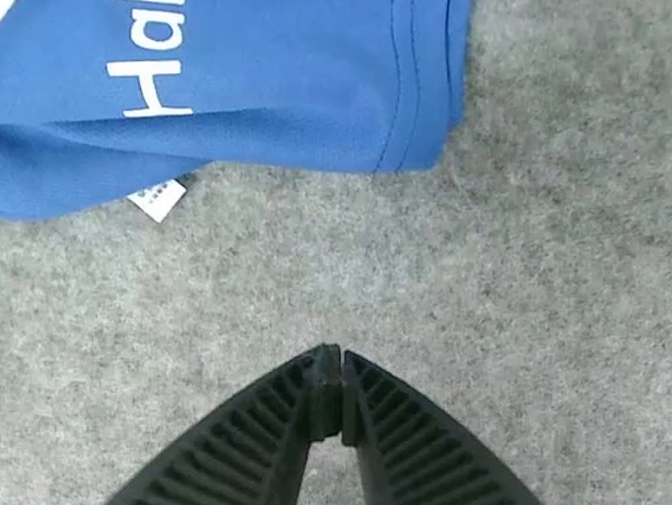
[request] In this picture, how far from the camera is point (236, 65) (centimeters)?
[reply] ~16.8 centimeters
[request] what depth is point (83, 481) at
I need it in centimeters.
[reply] ~21.7 centimeters
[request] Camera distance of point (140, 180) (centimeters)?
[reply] ~19.0 centimeters
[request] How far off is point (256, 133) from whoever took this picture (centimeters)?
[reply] ~17.9 centimeters
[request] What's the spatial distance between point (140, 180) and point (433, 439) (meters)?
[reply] ~0.130 meters
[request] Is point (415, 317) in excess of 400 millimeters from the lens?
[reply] No
